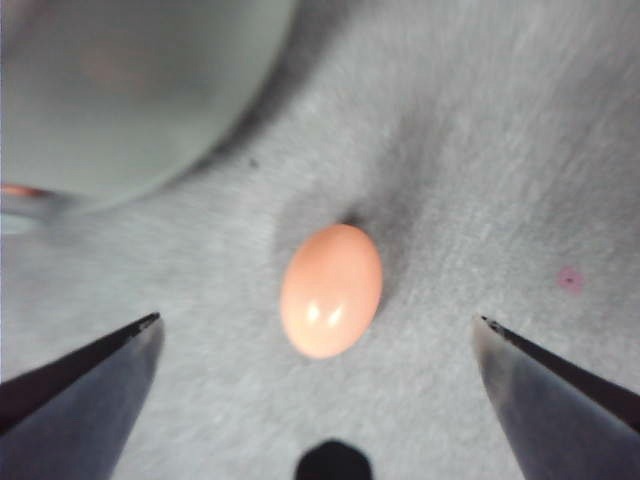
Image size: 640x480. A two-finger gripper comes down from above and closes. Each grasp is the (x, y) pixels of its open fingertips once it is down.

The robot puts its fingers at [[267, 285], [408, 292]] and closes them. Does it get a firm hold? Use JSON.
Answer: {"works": true}

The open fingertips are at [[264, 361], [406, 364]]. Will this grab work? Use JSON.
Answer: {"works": false, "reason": "slips"}

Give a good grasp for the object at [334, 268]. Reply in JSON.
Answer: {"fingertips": [[269, 284], [405, 291]]}

